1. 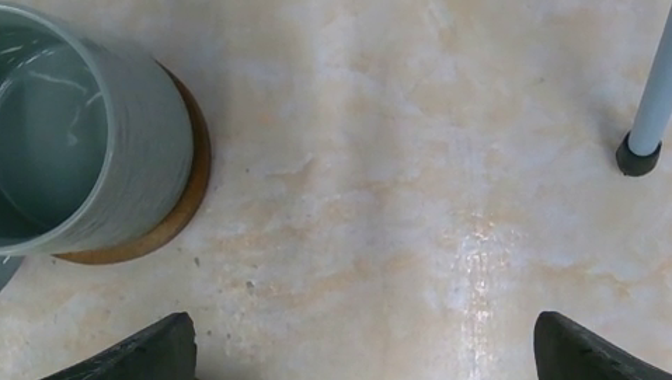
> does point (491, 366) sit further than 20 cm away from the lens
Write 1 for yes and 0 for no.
1
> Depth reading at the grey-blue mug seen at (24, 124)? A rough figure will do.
30 cm, roughly.
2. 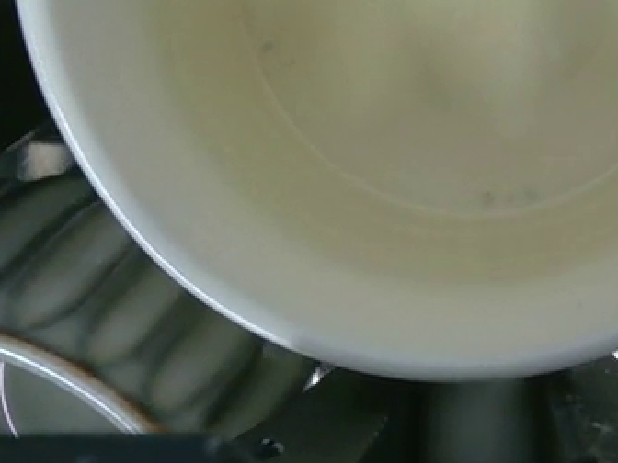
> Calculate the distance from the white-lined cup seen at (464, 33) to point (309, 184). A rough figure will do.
Just about 4 cm.
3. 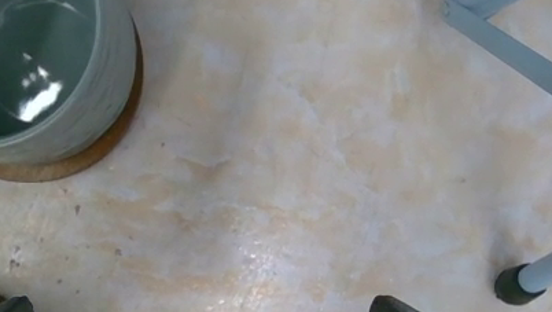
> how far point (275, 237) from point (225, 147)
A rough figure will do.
Just about 5 cm.
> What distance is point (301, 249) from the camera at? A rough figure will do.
It's about 31 cm away.
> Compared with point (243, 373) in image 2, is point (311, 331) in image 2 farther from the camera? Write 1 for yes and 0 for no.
0
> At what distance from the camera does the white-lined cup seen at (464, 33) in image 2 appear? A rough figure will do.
Its depth is about 12 cm.
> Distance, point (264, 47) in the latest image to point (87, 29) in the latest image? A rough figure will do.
I get 9 cm.
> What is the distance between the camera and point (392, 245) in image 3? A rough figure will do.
Roughly 31 cm.
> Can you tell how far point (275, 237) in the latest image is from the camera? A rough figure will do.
I'd estimate 30 cm.
